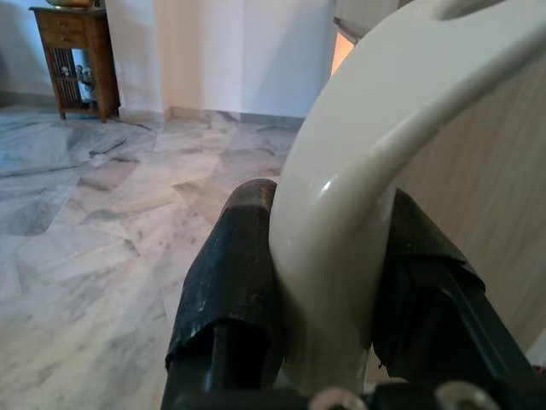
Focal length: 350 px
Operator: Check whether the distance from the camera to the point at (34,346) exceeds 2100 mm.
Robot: no
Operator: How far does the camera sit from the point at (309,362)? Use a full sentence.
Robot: From where the picture was taken, the point at (309,362) is about 67 mm away.
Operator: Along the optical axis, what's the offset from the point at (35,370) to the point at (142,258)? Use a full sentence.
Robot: The point at (142,258) sits deeper in the scene than the point at (35,370), by 381 mm.
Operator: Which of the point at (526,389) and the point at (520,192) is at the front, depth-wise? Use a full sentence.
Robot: Between the point at (526,389) and the point at (520,192), the one more in the foreground is the point at (526,389).
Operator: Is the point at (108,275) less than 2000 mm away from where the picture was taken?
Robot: yes
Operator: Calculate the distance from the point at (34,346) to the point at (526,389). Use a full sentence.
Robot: The distance from the point at (34,346) to the point at (526,389) is 1151 mm.
